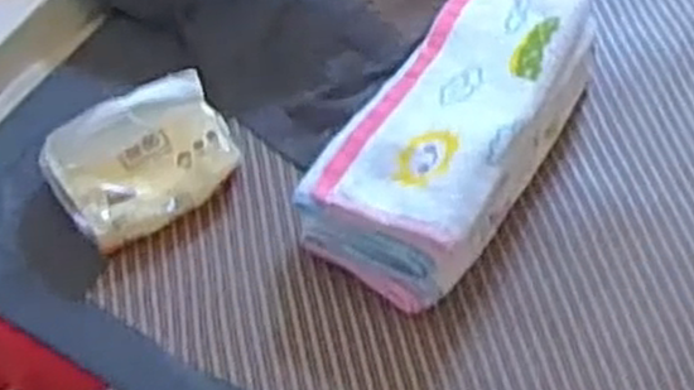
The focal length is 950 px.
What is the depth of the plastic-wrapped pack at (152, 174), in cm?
70.8
